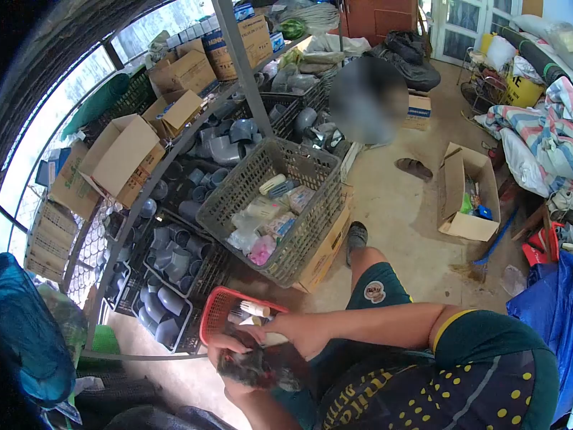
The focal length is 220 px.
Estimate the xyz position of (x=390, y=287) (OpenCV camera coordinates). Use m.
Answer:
(0.287, 0.204, 0.542)

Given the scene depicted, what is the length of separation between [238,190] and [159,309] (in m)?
0.733

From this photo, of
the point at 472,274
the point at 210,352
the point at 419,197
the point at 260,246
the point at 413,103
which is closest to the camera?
the point at 210,352

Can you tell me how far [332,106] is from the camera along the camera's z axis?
4.749 feet

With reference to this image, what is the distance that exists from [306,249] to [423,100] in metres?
1.509

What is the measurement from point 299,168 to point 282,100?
0.735m

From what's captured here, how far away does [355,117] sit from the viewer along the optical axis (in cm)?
142.3

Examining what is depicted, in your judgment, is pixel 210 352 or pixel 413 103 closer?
pixel 210 352

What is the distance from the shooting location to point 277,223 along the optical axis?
868 millimetres

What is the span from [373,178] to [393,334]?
115.4 centimetres

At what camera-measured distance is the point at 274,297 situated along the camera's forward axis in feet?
3.877

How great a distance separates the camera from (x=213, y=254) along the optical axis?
1.026 metres

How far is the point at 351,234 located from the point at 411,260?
37.0cm

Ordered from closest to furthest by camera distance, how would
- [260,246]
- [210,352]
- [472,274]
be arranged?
1. [210,352]
2. [260,246]
3. [472,274]

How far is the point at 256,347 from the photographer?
0.255m

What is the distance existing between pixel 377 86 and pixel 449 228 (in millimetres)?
1253

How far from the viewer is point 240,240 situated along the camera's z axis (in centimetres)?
86.6

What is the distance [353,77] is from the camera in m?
1.479

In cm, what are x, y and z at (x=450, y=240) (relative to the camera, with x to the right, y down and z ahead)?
(91.4, 14.0, 98.3)

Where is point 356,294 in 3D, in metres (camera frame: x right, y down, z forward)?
(0.199, 0.231, 0.585)

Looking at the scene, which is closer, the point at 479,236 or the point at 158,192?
the point at 479,236

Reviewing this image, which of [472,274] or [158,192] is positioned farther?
[158,192]

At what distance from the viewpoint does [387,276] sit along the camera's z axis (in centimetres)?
57.3
